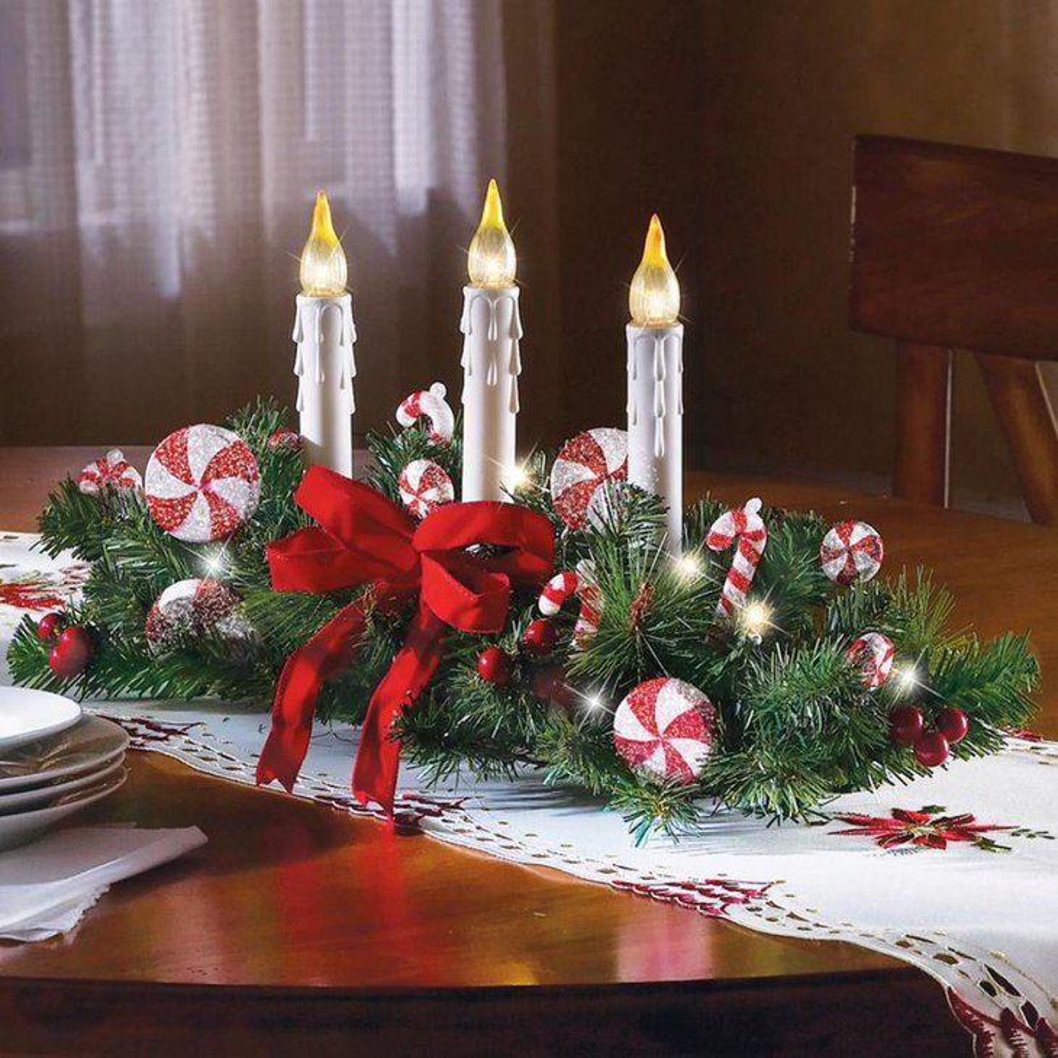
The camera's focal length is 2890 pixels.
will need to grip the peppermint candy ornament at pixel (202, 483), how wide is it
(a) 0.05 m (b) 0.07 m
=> b
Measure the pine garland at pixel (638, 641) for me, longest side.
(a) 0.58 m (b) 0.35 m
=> a
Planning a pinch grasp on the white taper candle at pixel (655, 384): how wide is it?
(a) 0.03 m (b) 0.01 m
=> a
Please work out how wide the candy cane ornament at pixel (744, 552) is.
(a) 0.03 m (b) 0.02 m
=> a
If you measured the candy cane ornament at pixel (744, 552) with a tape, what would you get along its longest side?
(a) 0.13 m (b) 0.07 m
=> b
